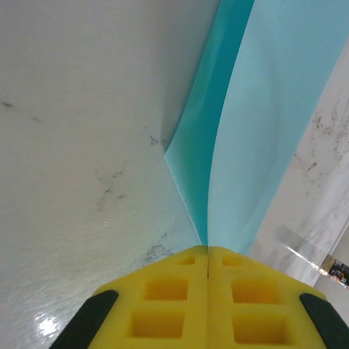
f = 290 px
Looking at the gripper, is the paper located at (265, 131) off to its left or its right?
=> Right!
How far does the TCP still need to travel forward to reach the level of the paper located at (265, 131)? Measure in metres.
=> The paper located at (265, 131) is 0.054 metres ahead.
